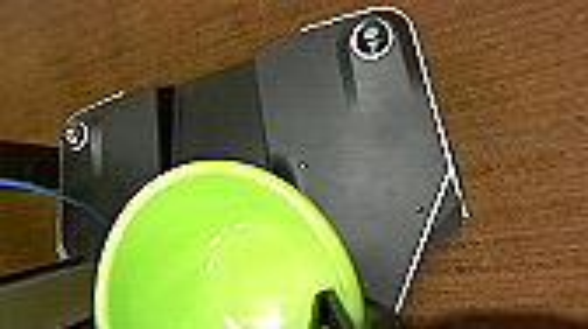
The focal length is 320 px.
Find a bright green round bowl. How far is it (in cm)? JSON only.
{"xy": [222, 253], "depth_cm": 16.7}
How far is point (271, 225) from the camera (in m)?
0.17
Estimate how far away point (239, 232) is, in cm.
17.2
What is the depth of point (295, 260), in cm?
15.7
